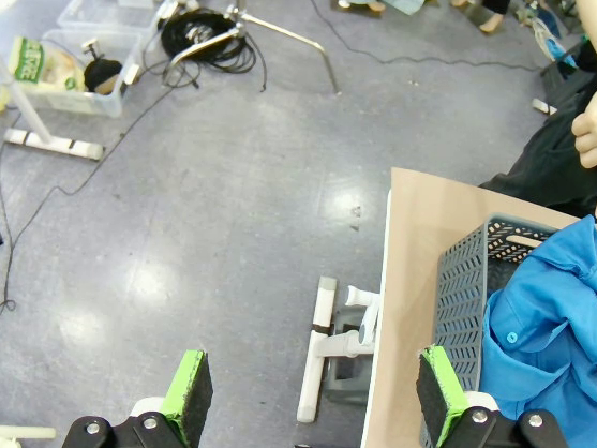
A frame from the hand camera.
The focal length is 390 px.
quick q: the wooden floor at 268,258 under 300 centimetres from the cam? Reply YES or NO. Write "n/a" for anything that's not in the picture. n/a
Say the depth of the spot at 127,46. Roughly is fine. Spell it out. one hundred forty-five centimetres
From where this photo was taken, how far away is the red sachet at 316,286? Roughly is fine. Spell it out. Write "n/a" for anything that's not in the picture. n/a
Locate the floor with one point. Write "n/a" for anything that's not in the picture. 172,209
